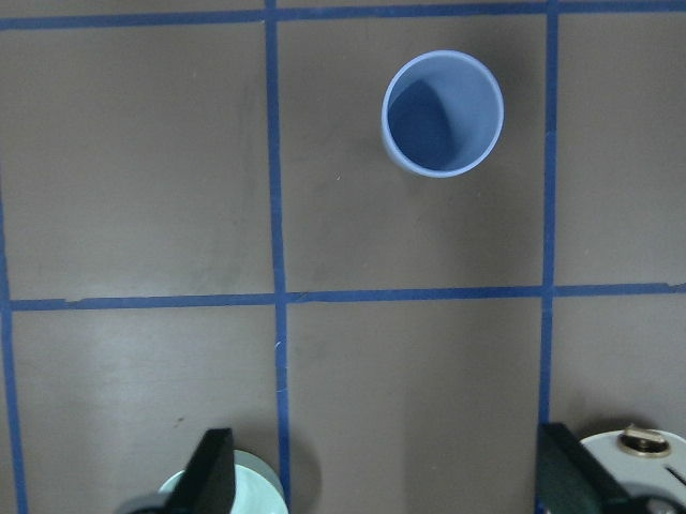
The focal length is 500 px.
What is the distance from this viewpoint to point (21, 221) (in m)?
0.433

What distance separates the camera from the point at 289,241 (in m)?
0.436

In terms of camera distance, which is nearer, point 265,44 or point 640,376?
point 265,44

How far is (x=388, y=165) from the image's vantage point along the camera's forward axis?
1.408ft

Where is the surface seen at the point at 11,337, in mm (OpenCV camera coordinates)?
(-300, 73, 445)

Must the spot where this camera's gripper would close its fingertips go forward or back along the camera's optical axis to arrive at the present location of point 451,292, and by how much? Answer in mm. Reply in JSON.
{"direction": "forward", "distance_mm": 282}

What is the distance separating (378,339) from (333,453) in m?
0.114

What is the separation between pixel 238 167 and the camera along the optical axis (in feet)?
1.406

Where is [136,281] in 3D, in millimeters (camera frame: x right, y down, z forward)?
(-184, 21, 439)

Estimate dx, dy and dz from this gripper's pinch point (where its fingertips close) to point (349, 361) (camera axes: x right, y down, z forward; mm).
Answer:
(-8, 36, 288)

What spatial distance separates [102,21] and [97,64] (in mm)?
35

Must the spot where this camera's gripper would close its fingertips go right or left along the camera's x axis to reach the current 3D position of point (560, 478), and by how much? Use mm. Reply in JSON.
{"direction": "right", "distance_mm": 44}

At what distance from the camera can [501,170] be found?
430 mm

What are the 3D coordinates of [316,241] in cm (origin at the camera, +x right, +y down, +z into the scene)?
(-2.5, -1.4, 43.6)

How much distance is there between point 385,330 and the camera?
1.461ft

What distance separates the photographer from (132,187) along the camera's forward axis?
1.411 feet

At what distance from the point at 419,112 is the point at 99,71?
10.73 inches

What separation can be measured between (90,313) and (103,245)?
6.2 cm

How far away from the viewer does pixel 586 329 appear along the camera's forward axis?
1.463 feet

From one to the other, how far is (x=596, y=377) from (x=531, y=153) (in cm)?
21.1

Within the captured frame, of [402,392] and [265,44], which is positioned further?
[402,392]

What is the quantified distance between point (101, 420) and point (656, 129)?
1.820 ft

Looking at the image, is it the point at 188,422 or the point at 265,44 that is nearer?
the point at 265,44

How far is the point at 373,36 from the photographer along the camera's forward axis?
417 mm

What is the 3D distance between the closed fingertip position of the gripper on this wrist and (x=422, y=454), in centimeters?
32.9
